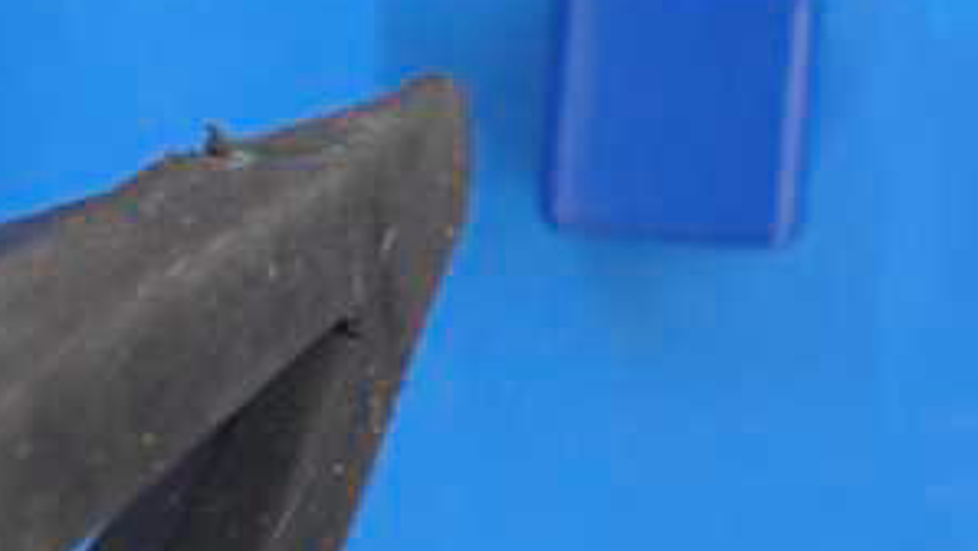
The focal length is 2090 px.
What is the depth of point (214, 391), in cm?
11.6
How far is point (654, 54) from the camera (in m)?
0.30
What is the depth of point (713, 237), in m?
0.30
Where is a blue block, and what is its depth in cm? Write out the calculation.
Location: (684, 100)
Opposite edges: (551, 89), (809, 108)
Size in pixels = sqrt((809 - 551)**2 + (108 - 89)**2) = 259 px
Physical size ~ 3.7 cm
Depth = focal length * physical size / size in pixels = 2090 * 3.7 / 259 = 29.9 cm
